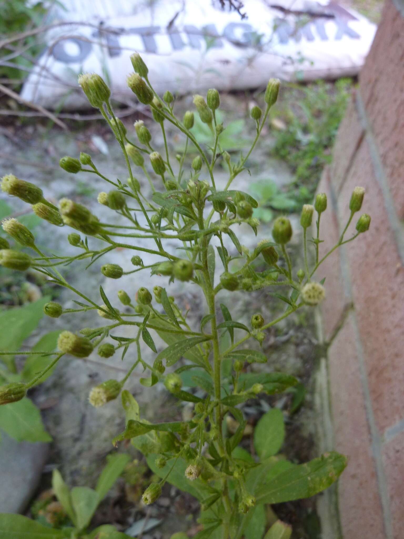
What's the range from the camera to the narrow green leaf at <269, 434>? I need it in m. Roughly 0.196 meters from the viewpoint.
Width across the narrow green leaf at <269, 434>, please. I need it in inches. About 0.5 inches across.
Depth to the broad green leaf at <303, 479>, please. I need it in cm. Estimated at 15.9 centimeters.
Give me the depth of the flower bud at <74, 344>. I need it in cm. Close to 12.4 centimeters.
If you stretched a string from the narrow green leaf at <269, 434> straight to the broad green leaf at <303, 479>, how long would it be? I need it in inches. Estimated: 1.5 inches.
